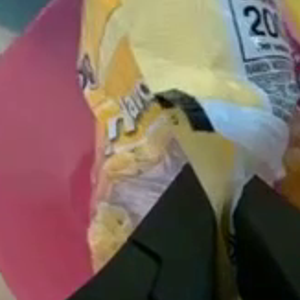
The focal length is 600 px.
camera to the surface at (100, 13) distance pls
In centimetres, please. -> 12.2
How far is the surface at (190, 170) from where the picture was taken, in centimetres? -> 10.2
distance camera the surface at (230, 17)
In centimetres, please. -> 10.9
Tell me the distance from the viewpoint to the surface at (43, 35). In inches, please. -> 8.7
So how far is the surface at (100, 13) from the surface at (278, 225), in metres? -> 0.062
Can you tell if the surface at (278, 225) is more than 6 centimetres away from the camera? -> Yes.
